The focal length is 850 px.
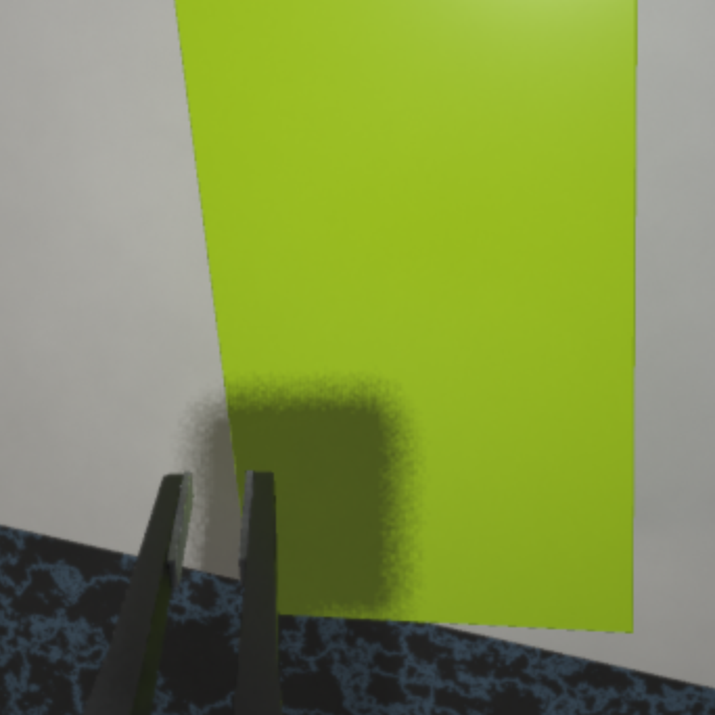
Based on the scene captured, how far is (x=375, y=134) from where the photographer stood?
0.261 meters

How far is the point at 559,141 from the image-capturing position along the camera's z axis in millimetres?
255

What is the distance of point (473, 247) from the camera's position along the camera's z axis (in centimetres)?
27.0

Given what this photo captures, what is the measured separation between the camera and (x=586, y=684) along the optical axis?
1190 millimetres

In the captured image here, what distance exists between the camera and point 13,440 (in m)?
0.398

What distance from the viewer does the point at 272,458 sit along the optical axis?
1.006 ft

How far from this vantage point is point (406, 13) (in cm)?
24.7

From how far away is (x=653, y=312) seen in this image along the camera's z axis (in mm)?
335
